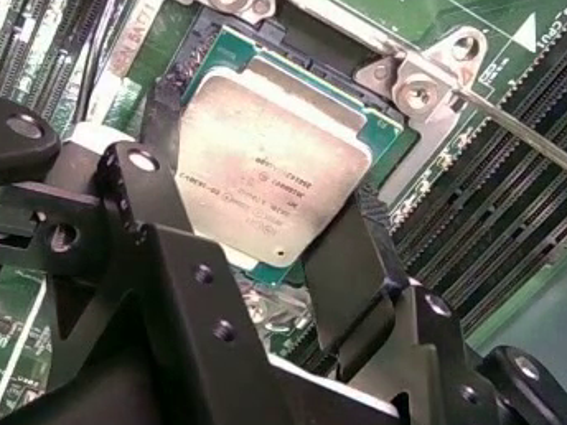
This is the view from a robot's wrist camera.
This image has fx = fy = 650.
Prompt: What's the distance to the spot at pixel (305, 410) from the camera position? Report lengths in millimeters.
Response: 84 mm

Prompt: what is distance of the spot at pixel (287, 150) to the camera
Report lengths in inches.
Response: 5.6 in

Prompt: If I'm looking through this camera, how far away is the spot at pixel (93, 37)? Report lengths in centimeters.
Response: 13.4 cm

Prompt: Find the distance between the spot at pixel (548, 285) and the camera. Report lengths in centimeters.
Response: 18.2 cm

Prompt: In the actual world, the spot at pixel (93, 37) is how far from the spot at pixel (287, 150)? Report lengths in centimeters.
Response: 4.8 cm

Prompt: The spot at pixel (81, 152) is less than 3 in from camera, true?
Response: No

